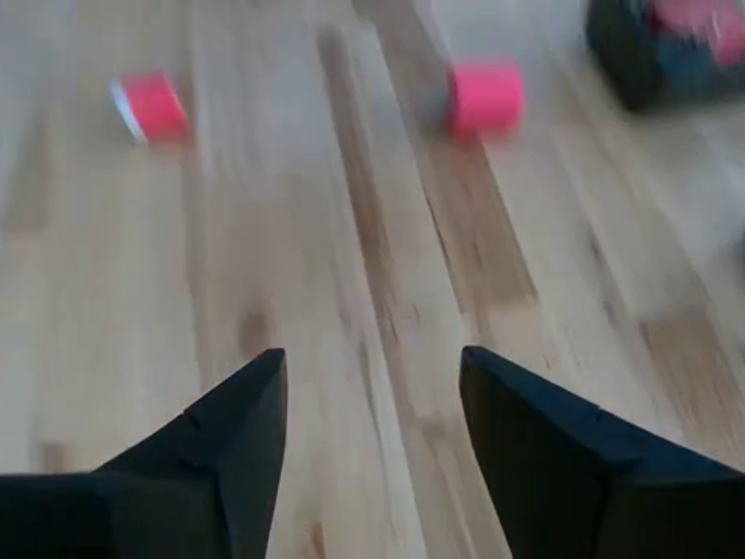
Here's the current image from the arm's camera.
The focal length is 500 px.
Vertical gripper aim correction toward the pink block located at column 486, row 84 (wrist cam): Up.
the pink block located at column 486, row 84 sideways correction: Right by 7.6 cm.
